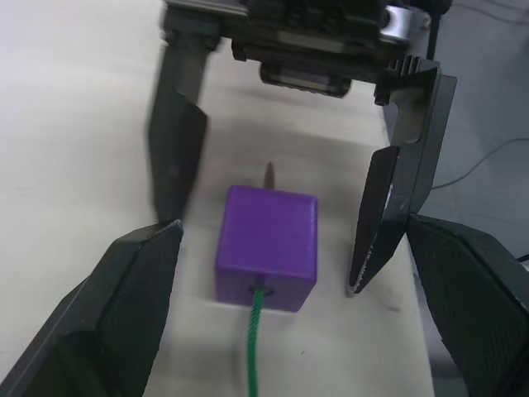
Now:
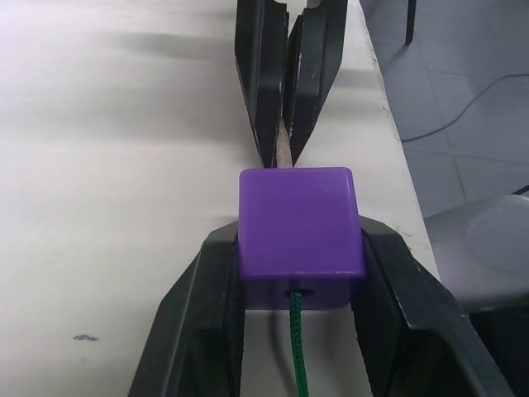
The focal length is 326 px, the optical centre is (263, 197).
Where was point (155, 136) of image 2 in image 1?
hidden
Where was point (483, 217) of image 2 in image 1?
hidden
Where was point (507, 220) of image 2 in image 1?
hidden
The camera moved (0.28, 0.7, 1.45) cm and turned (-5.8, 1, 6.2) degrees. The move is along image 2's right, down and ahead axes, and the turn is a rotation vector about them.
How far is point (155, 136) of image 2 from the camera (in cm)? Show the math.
Match in image 1: hidden, so can't triangulate
Depth ~ 12.2 cm
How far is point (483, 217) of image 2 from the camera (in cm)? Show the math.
Match in image 1: hidden, so can't triangulate
Depth ~ 26.8 cm
